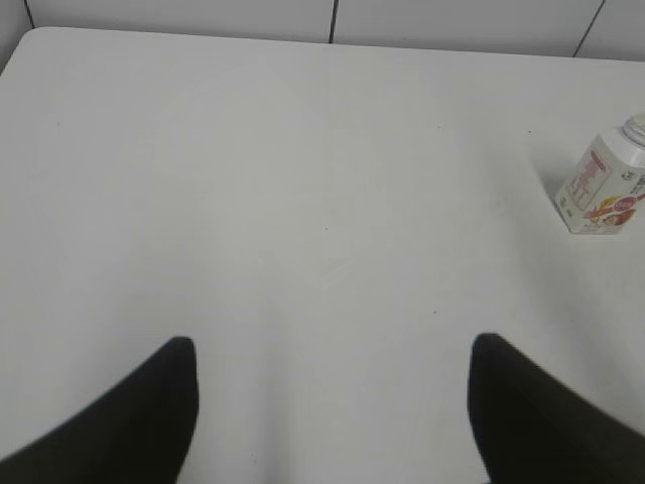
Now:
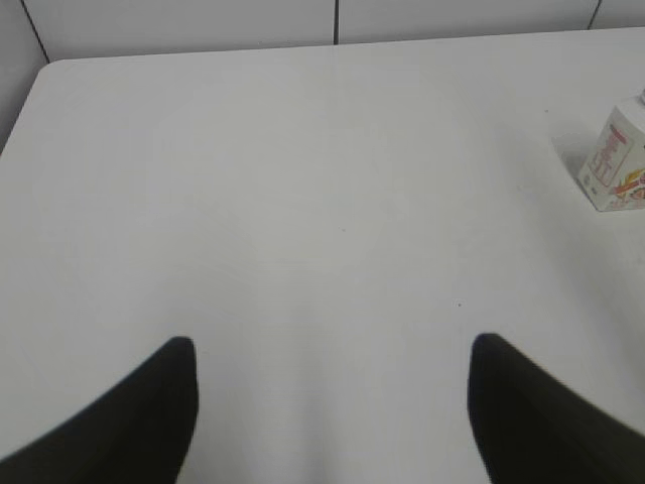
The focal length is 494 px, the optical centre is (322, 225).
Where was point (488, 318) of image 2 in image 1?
[463, 325]
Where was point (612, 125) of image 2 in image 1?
[593, 152]
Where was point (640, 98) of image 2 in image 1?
[622, 129]
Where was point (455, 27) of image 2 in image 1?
[448, 40]
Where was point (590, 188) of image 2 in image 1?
[565, 210]
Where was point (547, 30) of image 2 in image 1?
[536, 53]
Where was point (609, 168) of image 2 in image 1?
[586, 193]
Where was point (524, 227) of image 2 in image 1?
[501, 242]
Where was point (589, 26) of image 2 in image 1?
[574, 54]
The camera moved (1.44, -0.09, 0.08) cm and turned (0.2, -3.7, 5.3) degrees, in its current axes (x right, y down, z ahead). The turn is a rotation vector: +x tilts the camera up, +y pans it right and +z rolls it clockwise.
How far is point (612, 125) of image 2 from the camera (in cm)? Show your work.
In image 1: (593, 152)
Lens distortion: small
Corrected for the turn = (593, 152) rotated by (-0.2, 3.7, -5.3) degrees = (628, 124)
Disparity in x = 628 - 612 = 16 px
Pixels from centre = 628 - 322 = 306 px
Depth = (focal length * move right - pixels from centre * move ahead) / disparity = (494 * 1.44 - 306 * 0.08) / 16 = (711.36 - 24.48) / 16 = 686.88 / 16 = 42.9 cm
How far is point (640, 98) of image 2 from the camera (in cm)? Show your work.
In image 1: (622, 129)
Lens distortion: small
Corrected for the turn = (622, 129) rotated by (-0.2, 3.7, -5.3) degrees = (656, 97)
Disparity in x = 656 - 640 = 16 px
Pixels from centre = 656 - 322 = 334 px
Depth = (focal length * move right - pixels from centre * move ahead) / disparity = (494 * 1.44 - 334 * 0.08) / 16 = (711.36 - 26.72) / 16 = 684.64 / 16 = 42.8 cm
